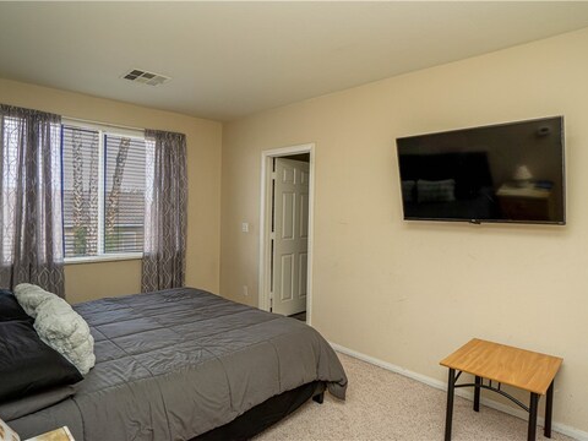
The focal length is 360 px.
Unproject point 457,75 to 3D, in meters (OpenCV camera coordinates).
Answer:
(1.25, -1.11, 2.66)

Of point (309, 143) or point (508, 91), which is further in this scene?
point (309, 143)

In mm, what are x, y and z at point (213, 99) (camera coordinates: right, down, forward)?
(-839, -1286, 3991)

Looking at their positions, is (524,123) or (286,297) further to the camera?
(286,297)

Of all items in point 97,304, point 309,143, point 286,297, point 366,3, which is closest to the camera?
point 366,3

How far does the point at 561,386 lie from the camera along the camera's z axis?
7.17 ft

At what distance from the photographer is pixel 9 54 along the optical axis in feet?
9.86

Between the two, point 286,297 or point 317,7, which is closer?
point 317,7

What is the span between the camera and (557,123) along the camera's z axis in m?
1.96

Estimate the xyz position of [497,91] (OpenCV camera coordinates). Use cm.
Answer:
(145, -92, 246)

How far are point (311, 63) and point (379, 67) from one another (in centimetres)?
55

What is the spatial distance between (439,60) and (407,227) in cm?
132

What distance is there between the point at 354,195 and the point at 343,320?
122 centimetres

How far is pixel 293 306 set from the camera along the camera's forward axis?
4889 millimetres

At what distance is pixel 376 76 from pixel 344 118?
20.3 inches

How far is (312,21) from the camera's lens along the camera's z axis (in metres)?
2.21

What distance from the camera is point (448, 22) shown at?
2129mm

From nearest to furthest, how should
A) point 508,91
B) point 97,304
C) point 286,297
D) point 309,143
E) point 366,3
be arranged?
1. point 366,3
2. point 508,91
3. point 97,304
4. point 309,143
5. point 286,297

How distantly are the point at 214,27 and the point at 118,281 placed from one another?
3111mm

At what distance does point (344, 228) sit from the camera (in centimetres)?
351

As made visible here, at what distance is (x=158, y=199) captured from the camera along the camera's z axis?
4459 mm

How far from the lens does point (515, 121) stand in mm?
2207

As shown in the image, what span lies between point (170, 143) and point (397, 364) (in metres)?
3.52
